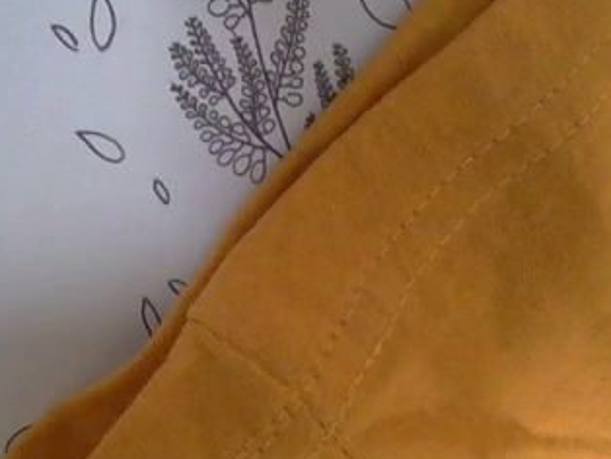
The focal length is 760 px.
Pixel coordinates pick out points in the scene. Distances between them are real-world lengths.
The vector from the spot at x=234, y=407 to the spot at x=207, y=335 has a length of 1.1 cm.
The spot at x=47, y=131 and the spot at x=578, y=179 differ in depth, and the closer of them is the spot at x=47, y=131.
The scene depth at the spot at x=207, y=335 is 9.6 cm.
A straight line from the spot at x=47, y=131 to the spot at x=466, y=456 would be 7.7 cm long.
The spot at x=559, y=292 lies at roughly 11.6 cm from the camera.
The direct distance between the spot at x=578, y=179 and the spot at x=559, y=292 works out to 1.7 cm.
